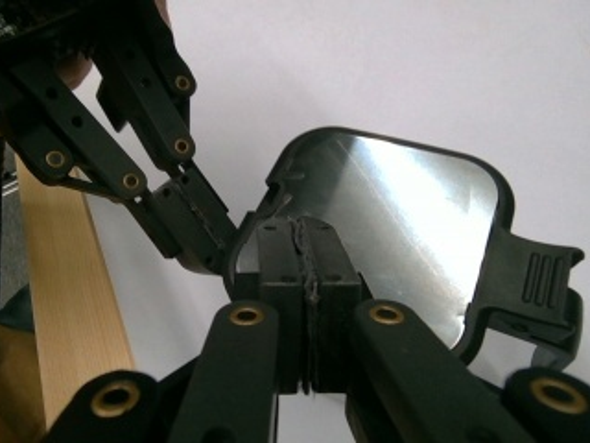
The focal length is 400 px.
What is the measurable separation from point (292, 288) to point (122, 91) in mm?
98

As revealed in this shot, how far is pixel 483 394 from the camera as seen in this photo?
5.5 cm

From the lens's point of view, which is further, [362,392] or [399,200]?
[399,200]

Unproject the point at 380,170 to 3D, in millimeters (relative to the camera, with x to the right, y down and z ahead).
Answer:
(24, -14, 114)

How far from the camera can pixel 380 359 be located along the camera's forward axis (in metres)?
0.062

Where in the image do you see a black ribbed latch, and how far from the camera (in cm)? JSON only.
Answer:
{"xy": [542, 277], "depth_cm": 10.9}

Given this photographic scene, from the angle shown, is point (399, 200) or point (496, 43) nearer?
point (399, 200)

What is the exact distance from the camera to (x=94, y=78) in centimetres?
32.3

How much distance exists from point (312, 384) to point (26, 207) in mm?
274

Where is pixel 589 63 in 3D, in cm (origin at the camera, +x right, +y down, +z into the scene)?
(18.3, -9.9, 26.6)

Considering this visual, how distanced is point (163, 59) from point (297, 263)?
0.293 ft

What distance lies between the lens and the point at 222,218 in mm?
141

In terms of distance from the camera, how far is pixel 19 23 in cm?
10.3

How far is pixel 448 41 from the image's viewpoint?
29.3cm

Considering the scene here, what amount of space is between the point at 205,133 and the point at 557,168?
21.2cm

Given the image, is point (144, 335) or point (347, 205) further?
point (144, 335)

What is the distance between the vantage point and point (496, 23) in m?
0.297

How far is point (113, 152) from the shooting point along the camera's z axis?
11.9 centimetres
